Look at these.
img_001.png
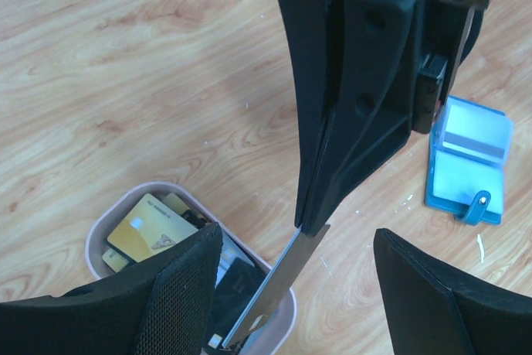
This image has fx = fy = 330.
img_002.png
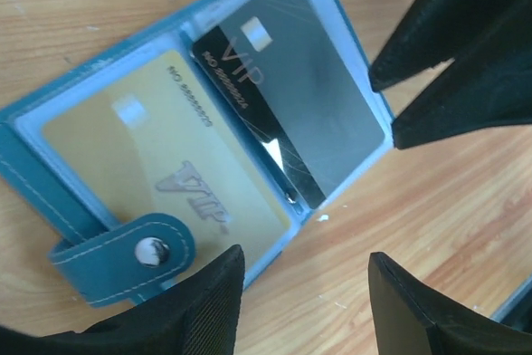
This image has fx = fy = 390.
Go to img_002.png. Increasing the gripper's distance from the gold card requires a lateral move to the right.
